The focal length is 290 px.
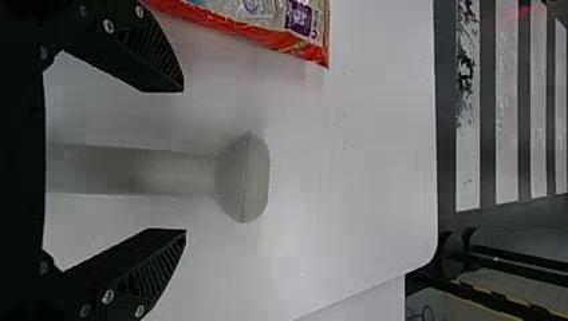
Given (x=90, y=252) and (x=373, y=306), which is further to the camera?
(x=373, y=306)

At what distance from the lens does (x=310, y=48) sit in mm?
278

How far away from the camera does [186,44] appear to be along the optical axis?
9.55 inches

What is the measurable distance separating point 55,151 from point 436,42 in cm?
224.7

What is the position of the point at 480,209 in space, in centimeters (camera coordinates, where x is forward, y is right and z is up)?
(233.8, 155.2, -40.7)

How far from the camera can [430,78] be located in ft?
1.539

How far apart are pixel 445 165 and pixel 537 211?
215.9cm

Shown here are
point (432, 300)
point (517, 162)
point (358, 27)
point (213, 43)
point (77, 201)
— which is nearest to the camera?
point (77, 201)

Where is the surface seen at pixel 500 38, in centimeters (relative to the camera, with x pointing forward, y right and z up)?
(262.0, 192.5, 110.4)

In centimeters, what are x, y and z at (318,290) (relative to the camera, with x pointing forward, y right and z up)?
(32.3, 3.3, -14.7)

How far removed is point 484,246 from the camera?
2190 mm

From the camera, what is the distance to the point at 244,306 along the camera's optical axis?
10.68 inches

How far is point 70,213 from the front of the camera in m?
0.195

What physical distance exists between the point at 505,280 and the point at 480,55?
172.0 centimetres

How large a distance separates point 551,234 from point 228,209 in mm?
4664

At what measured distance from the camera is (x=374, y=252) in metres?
0.380

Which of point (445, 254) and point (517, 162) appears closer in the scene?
point (445, 254)

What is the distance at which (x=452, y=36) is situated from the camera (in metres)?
2.089

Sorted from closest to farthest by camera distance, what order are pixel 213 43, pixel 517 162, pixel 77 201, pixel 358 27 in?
pixel 77 201, pixel 213 43, pixel 358 27, pixel 517 162

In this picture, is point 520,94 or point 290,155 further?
point 520,94

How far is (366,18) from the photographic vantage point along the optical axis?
14.92 inches

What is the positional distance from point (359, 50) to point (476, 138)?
239.0cm

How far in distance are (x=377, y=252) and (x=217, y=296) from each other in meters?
0.219
